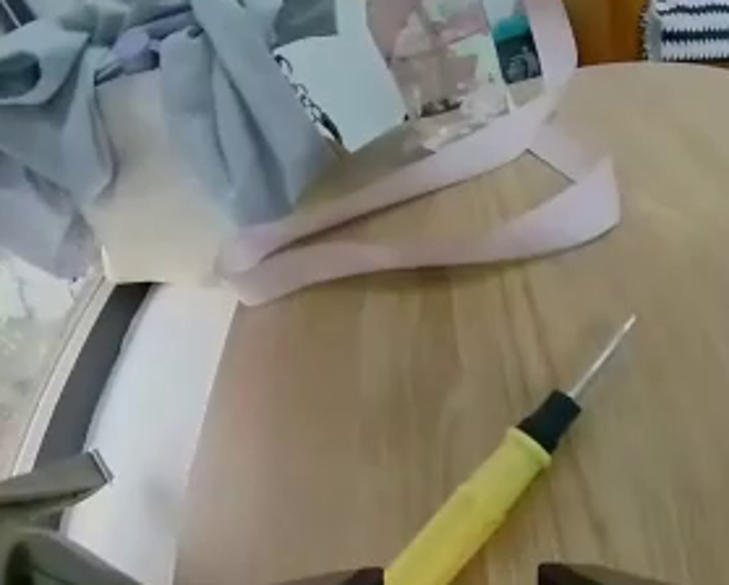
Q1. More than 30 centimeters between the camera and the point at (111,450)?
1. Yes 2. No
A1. 1

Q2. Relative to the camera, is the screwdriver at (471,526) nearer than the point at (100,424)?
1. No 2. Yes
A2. 2

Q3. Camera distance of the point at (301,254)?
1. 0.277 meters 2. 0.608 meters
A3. 1

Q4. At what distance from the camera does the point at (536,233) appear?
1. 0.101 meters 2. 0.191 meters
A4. 2

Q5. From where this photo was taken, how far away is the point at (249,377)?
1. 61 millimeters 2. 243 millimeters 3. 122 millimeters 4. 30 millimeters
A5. 2

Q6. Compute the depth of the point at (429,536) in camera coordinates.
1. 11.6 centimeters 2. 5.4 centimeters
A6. 1

